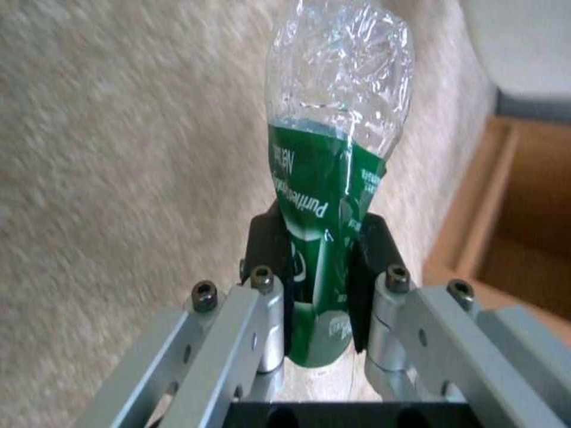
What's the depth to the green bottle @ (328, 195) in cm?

9.5 cm

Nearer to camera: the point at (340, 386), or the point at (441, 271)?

The point at (340, 386)

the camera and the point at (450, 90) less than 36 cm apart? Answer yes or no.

No

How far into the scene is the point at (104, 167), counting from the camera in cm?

13.6 cm

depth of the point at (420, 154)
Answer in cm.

45.3 cm

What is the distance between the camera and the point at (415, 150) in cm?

43.2 cm

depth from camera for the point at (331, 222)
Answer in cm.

9.7 cm

